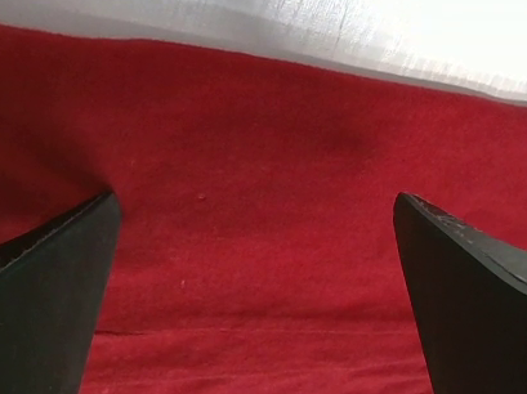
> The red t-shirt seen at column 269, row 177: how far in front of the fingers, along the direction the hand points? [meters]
0.011 meters
